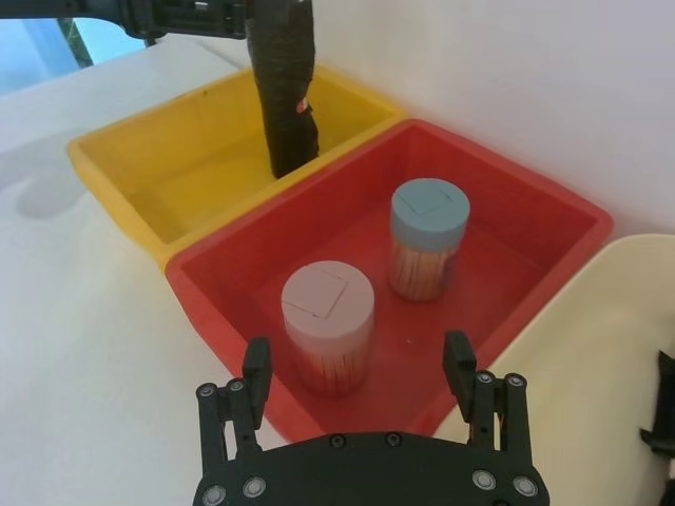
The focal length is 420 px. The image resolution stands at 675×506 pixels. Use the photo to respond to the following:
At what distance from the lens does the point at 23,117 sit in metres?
0.489

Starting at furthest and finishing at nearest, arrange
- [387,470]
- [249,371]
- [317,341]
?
[317,341] → [249,371] → [387,470]

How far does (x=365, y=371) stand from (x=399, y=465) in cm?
16.7

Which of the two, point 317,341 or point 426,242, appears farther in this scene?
point 426,242

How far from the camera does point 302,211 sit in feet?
1.021

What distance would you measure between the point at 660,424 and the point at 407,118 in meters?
0.290

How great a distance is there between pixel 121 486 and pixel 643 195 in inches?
15.82

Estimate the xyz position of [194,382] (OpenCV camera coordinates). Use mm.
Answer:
(-103, 92, 293)

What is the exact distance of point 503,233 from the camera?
34.4 cm

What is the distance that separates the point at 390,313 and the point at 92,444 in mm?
223

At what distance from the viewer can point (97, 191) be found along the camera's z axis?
0.311m

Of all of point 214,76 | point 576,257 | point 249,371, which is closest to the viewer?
point 249,371

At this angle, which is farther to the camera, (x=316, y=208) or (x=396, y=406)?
(x=316, y=208)

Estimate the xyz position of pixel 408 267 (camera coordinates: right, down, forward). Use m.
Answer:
(0.049, 0.010, 0.292)

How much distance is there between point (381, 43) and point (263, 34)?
0.510ft

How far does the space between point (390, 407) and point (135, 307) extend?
21.3cm

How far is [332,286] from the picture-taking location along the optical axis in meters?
0.229

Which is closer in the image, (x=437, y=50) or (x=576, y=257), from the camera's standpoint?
(x=576, y=257)

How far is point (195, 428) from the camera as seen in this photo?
275 mm

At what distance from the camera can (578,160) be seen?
317 mm

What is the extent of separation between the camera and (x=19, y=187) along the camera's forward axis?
419 millimetres

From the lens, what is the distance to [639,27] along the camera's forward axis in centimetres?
24.5

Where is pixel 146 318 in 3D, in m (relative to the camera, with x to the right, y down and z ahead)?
(-0.151, 0.052, 0.323)
